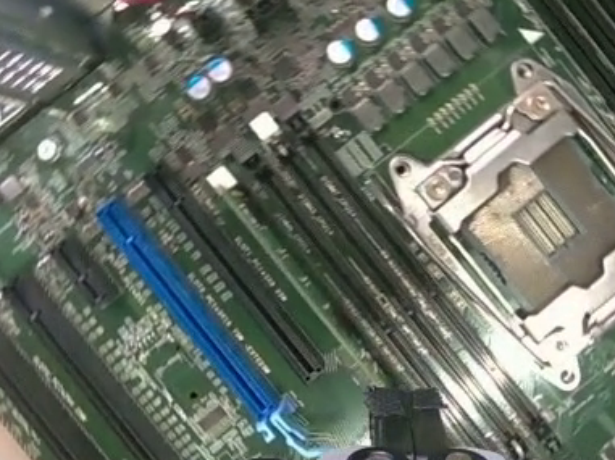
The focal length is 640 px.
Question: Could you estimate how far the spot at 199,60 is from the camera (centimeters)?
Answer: 22.5

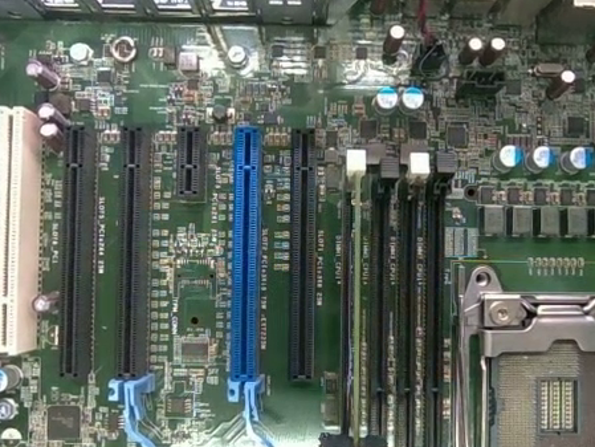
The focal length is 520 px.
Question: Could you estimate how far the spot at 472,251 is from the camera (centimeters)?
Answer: 19.1

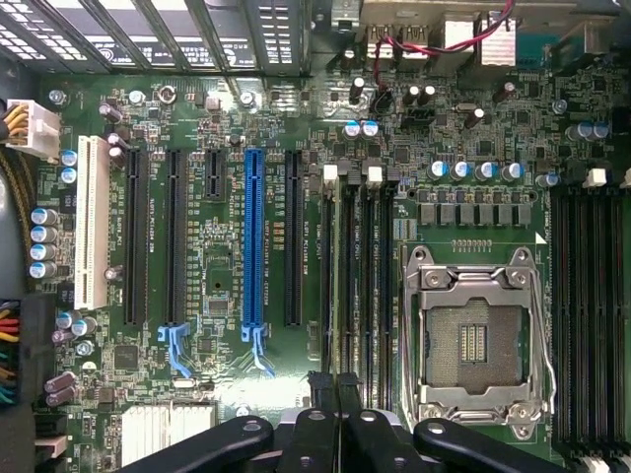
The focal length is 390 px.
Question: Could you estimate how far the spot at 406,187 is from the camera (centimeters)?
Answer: 20.8

